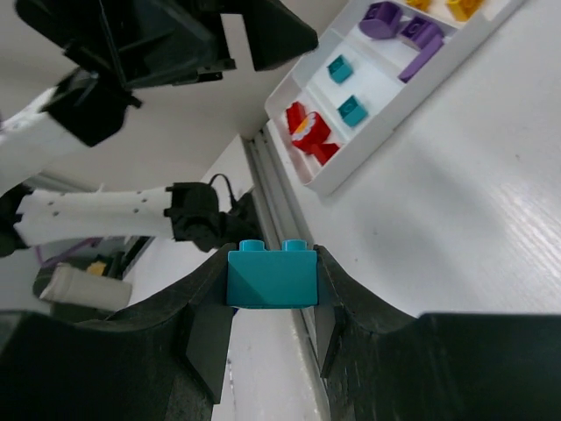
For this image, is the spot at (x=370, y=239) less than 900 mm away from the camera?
yep

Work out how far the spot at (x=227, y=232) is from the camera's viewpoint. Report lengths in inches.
approx. 21.0 in

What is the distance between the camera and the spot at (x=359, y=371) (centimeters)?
approx. 5.6 cm

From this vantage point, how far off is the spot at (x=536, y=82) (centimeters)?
approx. 32.9 cm

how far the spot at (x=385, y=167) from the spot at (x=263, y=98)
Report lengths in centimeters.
approx. 39.2 cm

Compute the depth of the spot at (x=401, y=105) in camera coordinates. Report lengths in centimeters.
approx. 41.8 cm

